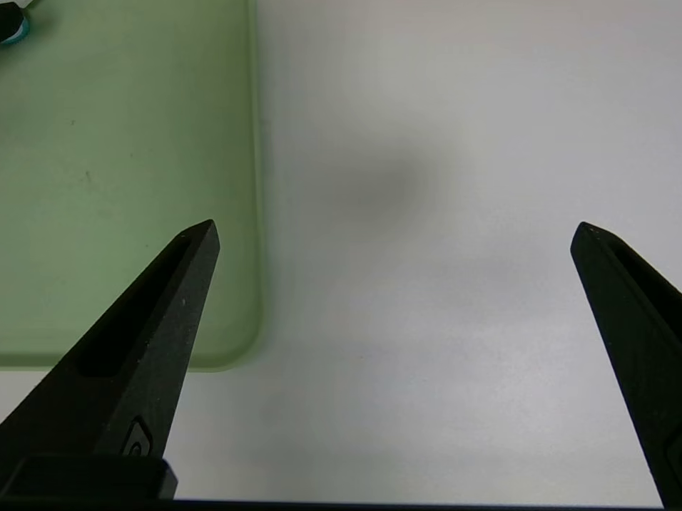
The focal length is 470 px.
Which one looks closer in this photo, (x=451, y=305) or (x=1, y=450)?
(x=1, y=450)

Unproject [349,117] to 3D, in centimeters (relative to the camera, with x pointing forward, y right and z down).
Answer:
(26.5, 0.5, -7.8)

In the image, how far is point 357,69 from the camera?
0.865 feet

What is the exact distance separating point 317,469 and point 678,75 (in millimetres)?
297

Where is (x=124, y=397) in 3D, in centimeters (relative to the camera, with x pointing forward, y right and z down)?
(7.2, -3.4, 2.2)

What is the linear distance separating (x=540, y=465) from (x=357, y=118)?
22.1cm

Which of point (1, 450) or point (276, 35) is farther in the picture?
point (276, 35)

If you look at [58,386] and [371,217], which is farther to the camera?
[371,217]

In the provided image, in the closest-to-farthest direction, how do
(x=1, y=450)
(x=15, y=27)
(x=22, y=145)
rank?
(x=1, y=450), (x=15, y=27), (x=22, y=145)

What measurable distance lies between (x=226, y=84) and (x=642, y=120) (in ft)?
0.761

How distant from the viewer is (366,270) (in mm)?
265

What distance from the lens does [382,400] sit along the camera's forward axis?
0.869 ft

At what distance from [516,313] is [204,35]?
238 mm

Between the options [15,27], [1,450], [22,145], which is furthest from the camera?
[22,145]

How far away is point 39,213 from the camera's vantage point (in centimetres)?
28.4

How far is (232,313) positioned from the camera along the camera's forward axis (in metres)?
0.273

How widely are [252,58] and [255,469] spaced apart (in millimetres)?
239

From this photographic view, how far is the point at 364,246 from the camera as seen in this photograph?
0.870 ft

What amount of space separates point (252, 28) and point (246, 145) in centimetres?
6.5

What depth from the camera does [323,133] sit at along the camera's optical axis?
267mm

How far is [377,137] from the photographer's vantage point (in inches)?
10.37

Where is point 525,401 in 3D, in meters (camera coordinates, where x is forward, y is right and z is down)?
(0.256, 0.103, 0.082)

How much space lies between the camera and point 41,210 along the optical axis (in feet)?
0.930
